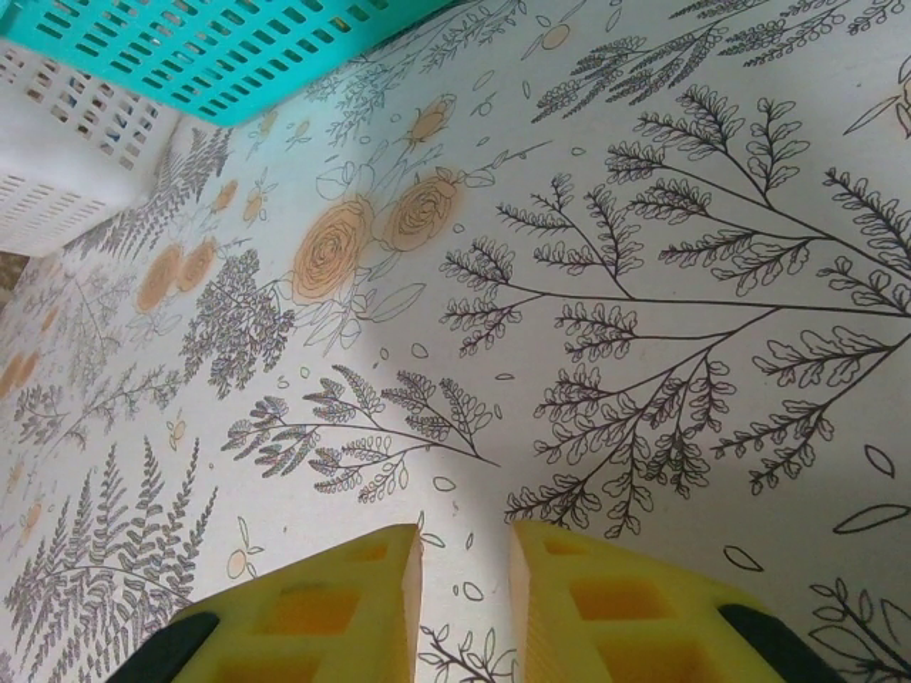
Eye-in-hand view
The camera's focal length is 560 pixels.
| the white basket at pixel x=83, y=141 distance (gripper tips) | 346 mm |
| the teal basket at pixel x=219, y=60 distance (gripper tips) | 246 mm |
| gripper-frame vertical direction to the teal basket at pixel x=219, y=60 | up |
